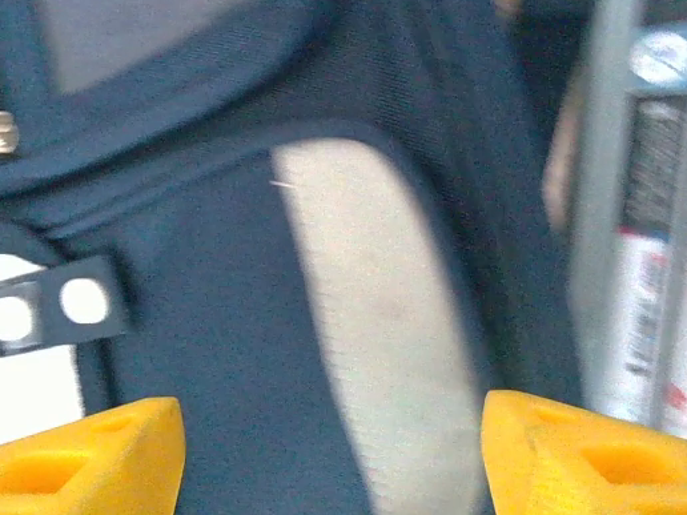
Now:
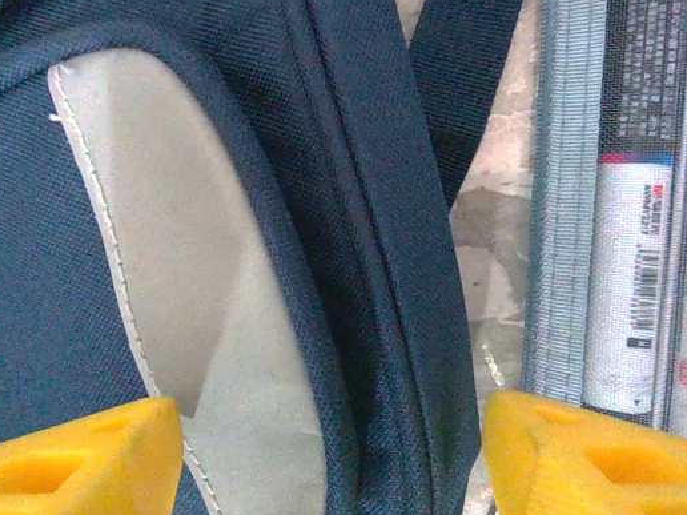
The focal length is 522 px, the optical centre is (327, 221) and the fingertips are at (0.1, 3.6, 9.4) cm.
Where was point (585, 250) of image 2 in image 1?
[599, 297]
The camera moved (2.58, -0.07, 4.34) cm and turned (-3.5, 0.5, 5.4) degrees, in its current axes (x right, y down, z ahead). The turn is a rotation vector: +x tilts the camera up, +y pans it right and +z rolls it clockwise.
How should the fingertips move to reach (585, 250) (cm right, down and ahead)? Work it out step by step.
Same point in image 1: (599, 297)
Lens distortion: small, but the point shifts too little to triangulate reliably
Estimated depth ≈ 11.8 cm
Right of the camera = (x - centre x) × depth / focal length = (585 - 327) × 11.8 / 522 = 5.8 cm
Down from the camera = (y - centre y) × depth / focal length = (250 - 221) × 11.8 / 522 = 0.7 cm
From the fingertips = (right, down, depth) - fingertips = (5.8, 0.7, 11.8) - (0.1, 3.6, 9.4) = (5.7, -2.9, 2.4) cm
Between the fingers? no
